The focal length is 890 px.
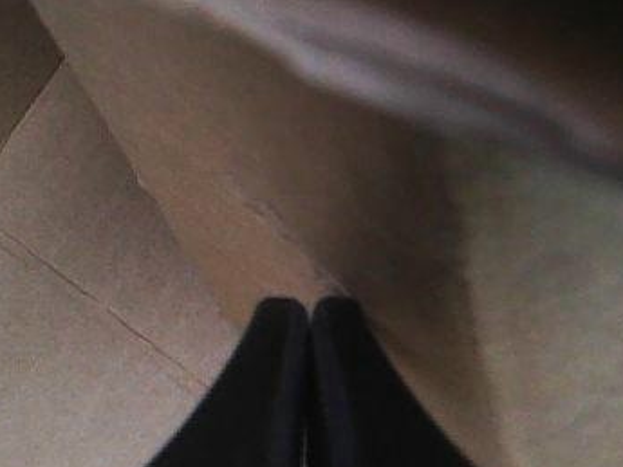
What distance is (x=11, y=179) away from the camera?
1.066 ft

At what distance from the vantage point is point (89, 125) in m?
0.320

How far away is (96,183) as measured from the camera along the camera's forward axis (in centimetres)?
31.3

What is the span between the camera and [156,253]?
0.297 metres

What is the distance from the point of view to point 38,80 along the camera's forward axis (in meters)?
0.324

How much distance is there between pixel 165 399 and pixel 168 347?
0.052ft

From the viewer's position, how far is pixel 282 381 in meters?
0.097

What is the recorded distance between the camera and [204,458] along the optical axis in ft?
0.270

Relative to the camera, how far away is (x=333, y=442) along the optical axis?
0.087 meters

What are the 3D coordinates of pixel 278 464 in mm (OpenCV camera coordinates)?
(-3, 20, 82)

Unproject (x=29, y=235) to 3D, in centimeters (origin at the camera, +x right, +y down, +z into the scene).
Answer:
(-9.9, 0.0, 31.5)

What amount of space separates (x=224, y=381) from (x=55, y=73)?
0.854 ft

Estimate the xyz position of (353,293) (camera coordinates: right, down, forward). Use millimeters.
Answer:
(6, 8, 130)

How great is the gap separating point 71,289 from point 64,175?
4.3cm

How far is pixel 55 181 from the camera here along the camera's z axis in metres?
0.318
